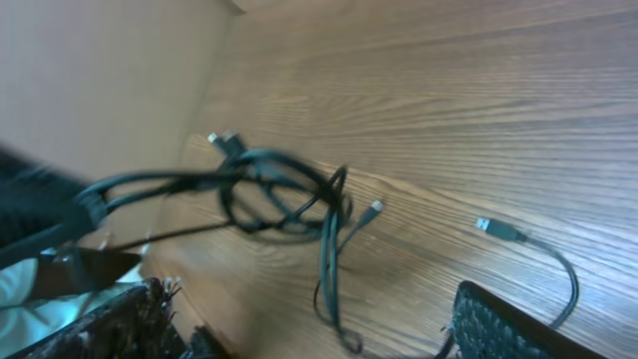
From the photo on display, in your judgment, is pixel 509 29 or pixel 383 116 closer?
pixel 509 29

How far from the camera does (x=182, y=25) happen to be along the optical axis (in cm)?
89.1

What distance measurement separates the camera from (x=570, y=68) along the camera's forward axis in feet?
1.10

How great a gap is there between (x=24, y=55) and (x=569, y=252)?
100.1 centimetres

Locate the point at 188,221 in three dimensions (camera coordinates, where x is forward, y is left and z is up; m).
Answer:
(0.799, 0.315, -0.109)

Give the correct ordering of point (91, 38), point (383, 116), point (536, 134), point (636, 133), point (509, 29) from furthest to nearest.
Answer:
1. point (91, 38)
2. point (383, 116)
3. point (509, 29)
4. point (536, 134)
5. point (636, 133)

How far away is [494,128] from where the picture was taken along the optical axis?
370mm

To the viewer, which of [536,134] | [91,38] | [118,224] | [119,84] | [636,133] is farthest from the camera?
[118,224]

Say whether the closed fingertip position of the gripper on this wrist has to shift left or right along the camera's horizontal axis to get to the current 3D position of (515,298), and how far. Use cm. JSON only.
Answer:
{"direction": "right", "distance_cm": 19.4}

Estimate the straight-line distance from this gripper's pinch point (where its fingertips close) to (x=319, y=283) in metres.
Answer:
0.40

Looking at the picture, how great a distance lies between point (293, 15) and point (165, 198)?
0.61 m

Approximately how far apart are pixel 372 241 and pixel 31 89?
2.631 feet

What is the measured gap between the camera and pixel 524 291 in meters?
0.31

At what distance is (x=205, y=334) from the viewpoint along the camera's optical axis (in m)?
0.59

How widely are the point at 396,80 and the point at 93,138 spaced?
29.38 inches

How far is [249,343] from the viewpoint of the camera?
1.758 feet

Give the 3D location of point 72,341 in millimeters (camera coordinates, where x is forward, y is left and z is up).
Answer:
(60, 46, -31)

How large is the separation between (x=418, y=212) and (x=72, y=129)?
2.674ft

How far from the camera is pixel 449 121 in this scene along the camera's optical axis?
410 mm

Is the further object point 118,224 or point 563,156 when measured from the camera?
point 118,224

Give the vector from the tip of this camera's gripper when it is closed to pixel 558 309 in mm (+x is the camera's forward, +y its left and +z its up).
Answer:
(193, -218, -84)

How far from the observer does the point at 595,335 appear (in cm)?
26.8

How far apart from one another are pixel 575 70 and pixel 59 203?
1.456ft

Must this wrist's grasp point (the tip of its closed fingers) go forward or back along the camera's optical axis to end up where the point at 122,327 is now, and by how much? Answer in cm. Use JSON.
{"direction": "back", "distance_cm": 2.5}

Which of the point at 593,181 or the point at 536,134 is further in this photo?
the point at 536,134

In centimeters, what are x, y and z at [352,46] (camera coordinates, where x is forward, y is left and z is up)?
(57.4, -6.4, 23.3)

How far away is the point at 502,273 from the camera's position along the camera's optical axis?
324 millimetres
